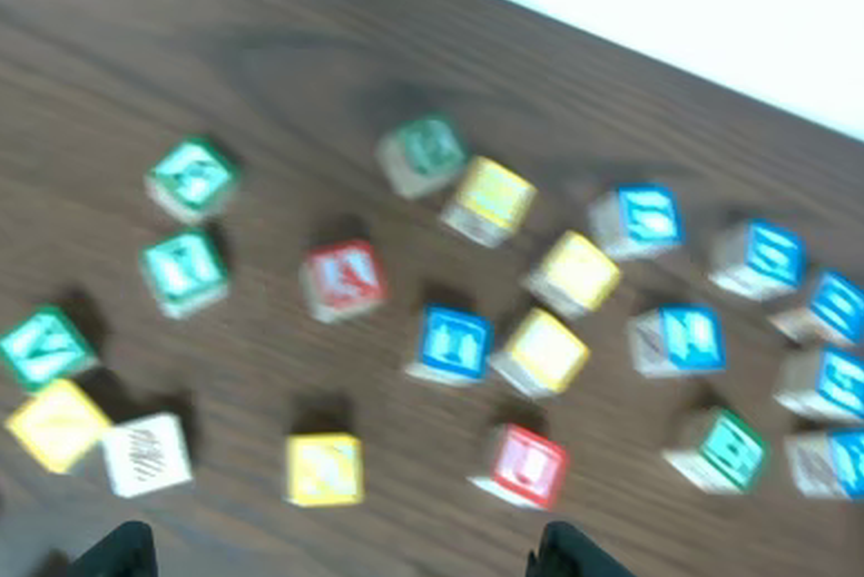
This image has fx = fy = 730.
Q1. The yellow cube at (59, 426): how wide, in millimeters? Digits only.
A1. 32

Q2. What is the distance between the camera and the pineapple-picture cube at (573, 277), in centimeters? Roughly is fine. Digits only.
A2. 37

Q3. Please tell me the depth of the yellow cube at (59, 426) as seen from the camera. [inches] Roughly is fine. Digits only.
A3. 12

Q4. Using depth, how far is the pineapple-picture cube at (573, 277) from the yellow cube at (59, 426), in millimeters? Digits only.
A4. 257

